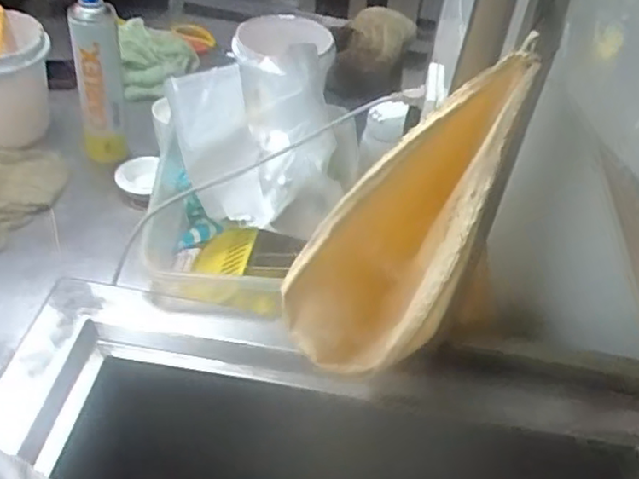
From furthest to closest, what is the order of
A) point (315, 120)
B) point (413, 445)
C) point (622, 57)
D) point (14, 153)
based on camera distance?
point (14, 153) → point (315, 120) → point (413, 445) → point (622, 57)

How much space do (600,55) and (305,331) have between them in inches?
12.30

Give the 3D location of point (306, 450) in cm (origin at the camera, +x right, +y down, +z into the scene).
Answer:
(-1.5, 24.6, 78.9)

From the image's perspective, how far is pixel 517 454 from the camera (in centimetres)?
71.7

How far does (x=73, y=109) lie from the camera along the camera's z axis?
1072 mm

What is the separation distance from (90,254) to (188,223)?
13.3cm

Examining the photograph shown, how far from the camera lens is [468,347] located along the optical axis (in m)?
0.710

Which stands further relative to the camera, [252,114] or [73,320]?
[252,114]

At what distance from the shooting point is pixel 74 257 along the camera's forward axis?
0.858 metres

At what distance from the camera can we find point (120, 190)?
0.973 metres

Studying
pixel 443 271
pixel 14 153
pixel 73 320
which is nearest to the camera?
pixel 443 271

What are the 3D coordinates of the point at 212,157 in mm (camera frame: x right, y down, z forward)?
(-132, -101, 828)

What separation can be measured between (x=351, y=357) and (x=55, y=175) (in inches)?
23.64

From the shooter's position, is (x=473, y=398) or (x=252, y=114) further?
(x=252, y=114)

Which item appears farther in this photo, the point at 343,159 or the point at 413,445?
the point at 343,159

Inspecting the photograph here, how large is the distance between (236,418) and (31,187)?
1.411ft

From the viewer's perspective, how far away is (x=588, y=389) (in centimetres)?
70.8

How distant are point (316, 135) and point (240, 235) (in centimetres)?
15.9

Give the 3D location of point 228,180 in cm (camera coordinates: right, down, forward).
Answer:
(-10.7, -6.9, 79.0)

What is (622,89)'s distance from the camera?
231mm

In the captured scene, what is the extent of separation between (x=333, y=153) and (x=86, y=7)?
14.39 inches

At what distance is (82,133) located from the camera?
3.348ft

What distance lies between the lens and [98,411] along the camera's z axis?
78.7 cm
